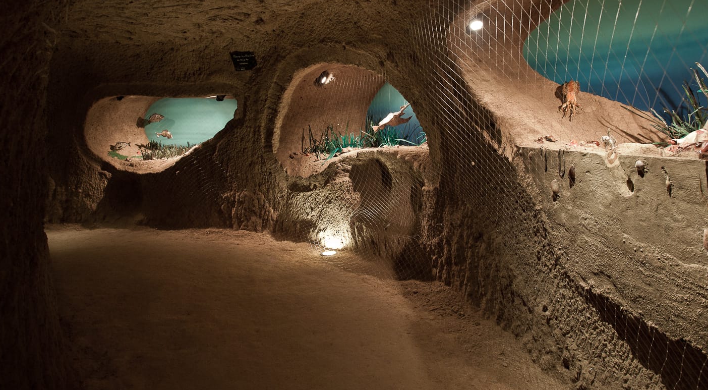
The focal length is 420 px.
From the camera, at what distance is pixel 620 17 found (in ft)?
6.94

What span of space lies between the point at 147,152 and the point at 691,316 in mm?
7433

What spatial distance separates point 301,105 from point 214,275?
2.75 metres

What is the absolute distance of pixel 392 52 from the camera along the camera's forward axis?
3.61m

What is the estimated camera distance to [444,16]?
2.97 meters

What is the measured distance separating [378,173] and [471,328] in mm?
1941

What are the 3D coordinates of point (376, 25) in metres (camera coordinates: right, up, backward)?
(0.20, 1.50, -3.68)

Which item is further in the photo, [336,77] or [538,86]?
[336,77]

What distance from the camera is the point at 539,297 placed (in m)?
2.53

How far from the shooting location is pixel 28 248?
6.14 feet

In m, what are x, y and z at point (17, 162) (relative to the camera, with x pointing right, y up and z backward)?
(-1.36, 0.13, -1.77)

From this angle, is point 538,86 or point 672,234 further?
point 538,86

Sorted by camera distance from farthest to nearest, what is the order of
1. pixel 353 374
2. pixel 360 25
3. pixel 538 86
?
pixel 360 25
pixel 538 86
pixel 353 374

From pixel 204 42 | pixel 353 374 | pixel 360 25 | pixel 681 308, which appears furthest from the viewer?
pixel 204 42

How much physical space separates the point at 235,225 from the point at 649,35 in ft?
15.6

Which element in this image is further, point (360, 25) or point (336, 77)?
point (336, 77)

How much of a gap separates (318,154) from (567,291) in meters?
3.74

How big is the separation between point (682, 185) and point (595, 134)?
4.68 feet

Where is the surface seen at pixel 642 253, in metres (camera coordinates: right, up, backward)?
(1.20, -0.24, -1.71)

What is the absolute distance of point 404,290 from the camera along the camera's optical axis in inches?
149

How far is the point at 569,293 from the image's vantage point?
2.26 m

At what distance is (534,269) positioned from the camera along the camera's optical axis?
2566 millimetres

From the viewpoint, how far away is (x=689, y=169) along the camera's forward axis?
4.71ft
